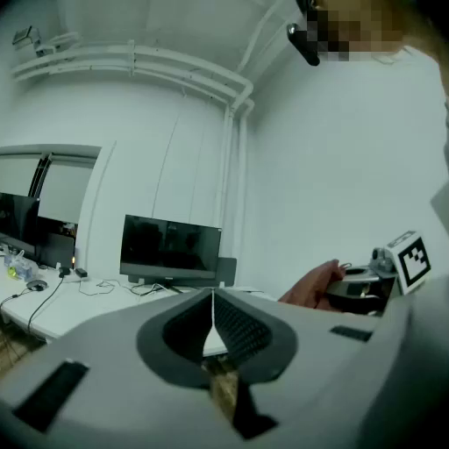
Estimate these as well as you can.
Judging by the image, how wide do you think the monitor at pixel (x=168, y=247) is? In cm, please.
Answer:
That'd be about 36.4cm.
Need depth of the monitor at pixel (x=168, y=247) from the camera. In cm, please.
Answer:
Looks like 77.7cm.
